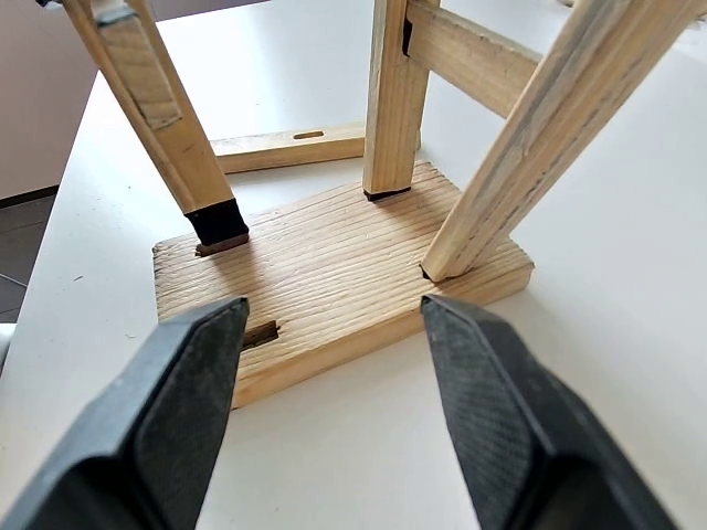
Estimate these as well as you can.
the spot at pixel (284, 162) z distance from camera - 330 mm
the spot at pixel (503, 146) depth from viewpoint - 134 mm
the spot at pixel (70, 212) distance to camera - 318 mm
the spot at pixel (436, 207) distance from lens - 241 mm
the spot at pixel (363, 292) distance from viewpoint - 202 mm
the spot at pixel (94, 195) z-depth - 331 mm
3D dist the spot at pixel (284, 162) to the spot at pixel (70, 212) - 208 mm
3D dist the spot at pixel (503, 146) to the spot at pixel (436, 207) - 107 mm
